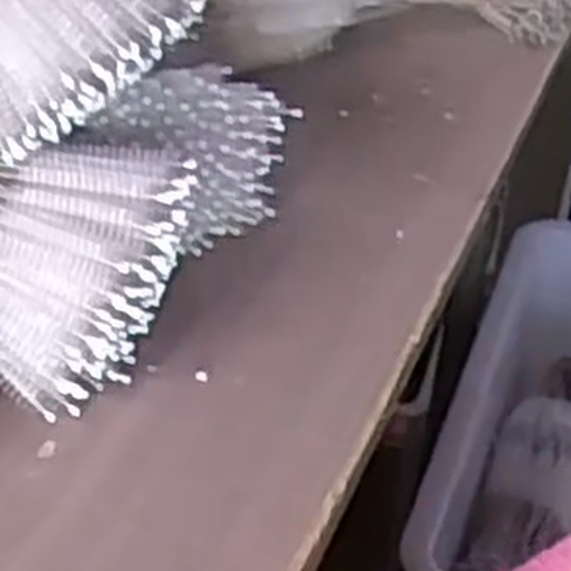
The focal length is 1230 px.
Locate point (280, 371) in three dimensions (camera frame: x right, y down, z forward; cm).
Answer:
(-0.2, 3.3, 47.5)

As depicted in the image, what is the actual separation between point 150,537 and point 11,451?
6.4 cm

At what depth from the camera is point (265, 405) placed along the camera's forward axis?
45.9cm

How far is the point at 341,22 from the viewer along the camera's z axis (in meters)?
0.700

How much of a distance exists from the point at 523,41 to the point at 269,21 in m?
0.166

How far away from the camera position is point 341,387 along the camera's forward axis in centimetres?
46.8

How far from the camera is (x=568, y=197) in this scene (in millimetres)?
1093

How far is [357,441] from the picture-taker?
0.439 meters

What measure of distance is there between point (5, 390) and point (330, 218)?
0.654 ft

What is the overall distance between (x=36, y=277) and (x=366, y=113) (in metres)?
0.299

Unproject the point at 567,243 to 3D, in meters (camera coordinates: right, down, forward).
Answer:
(0.215, -0.032, 0.957)

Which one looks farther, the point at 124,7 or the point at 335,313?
the point at 335,313

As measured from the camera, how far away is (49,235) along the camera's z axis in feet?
1.405

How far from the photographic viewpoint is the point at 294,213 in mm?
571

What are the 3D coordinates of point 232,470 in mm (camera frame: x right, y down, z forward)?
(-19, 66, 433)

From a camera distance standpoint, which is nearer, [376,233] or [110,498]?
[110,498]

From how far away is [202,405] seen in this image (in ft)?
1.500

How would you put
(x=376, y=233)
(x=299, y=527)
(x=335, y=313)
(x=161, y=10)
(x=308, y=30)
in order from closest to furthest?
(x=299, y=527) < (x=161, y=10) < (x=335, y=313) < (x=376, y=233) < (x=308, y=30)

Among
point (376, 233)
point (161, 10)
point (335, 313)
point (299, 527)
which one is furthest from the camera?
point (376, 233)

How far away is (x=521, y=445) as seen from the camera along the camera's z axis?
0.889 m

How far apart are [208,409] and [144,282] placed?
2.30 inches

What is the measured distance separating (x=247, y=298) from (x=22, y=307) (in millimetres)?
121
